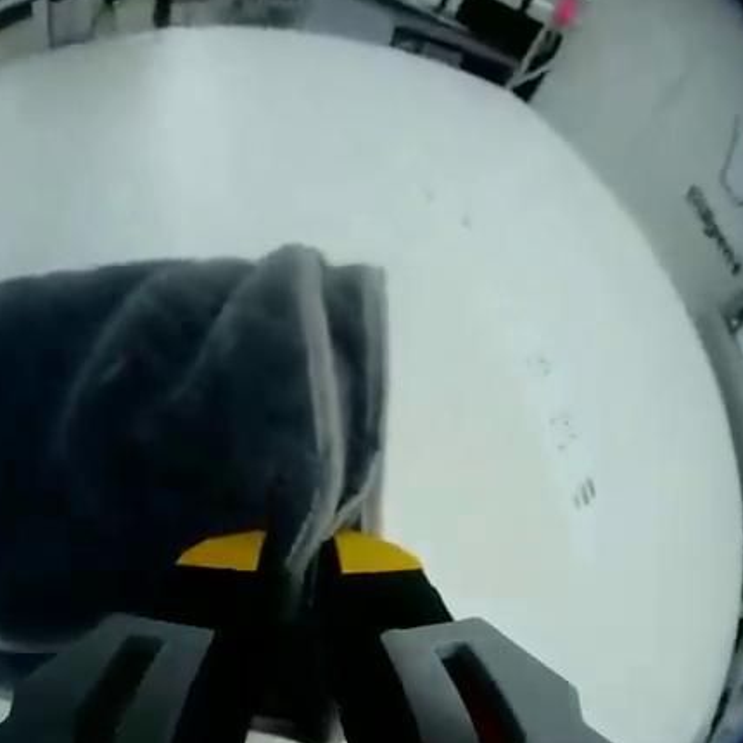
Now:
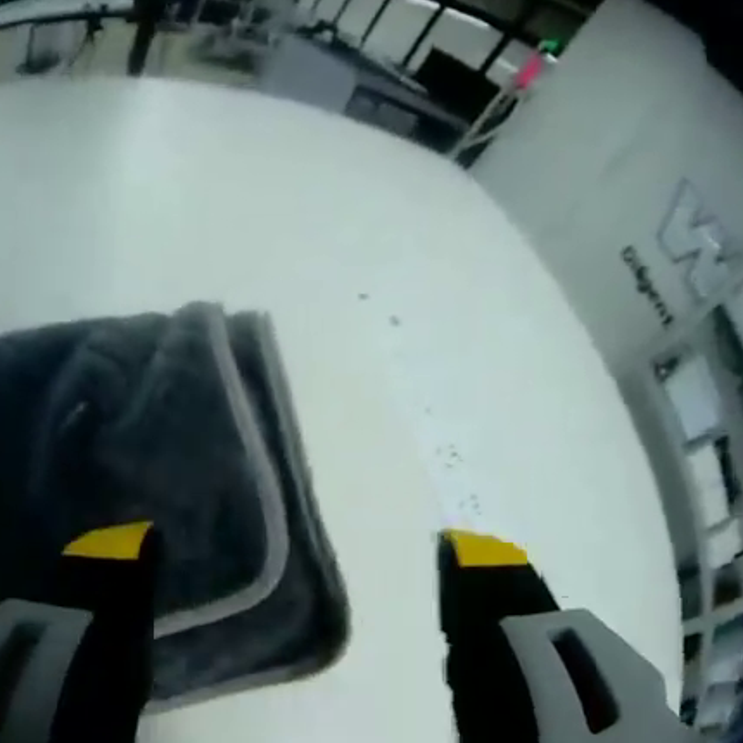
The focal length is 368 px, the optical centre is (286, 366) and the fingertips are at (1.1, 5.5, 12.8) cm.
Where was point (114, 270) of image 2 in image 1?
[162, 212]
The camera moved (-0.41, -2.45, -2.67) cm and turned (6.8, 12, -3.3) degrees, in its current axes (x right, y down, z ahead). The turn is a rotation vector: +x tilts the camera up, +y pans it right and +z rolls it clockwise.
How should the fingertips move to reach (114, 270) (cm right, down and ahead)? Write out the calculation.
Match in image 1: (162, 212)
Lens distortion: too large to triangulate
Depth by eye ≈ 21.2 cm
Right of the camera ≈ -11.0 cm
Down from the camera ≈ -6.2 cm
Offset = (right, down, depth) - fingertips = (-11.0, -6.2, 21.2) - (1.1, 5.5, 12.8) = (-12.1, -11.7, 8.4) cm
Between the fingers? no
